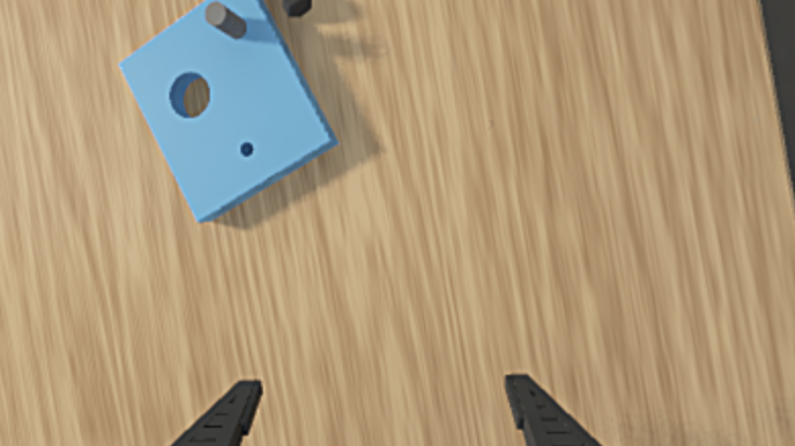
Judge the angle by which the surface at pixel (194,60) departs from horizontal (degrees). 0
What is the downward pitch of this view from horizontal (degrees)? 78
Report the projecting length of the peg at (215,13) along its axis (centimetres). 1.3
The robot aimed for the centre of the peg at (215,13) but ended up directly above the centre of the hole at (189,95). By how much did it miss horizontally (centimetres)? 3.0
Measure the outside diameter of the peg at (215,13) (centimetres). 0.8
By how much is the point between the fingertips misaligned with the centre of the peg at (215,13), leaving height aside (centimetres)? 12.7
